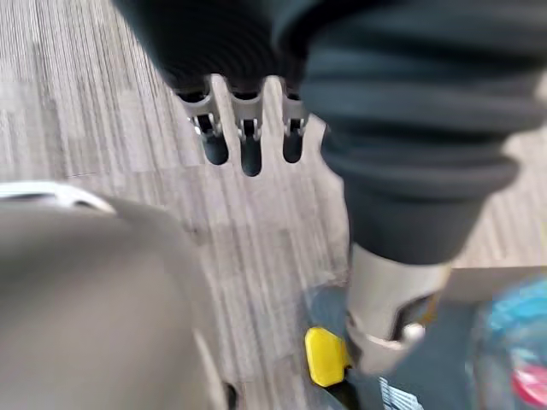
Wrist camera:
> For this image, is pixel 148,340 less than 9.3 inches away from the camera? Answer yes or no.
yes
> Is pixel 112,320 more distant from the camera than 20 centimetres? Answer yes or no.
no
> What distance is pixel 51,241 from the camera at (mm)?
approximately 139 millimetres
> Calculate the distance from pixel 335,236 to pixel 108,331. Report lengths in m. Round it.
approximately 0.57 metres
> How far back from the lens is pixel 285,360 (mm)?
approximately 555 millimetres
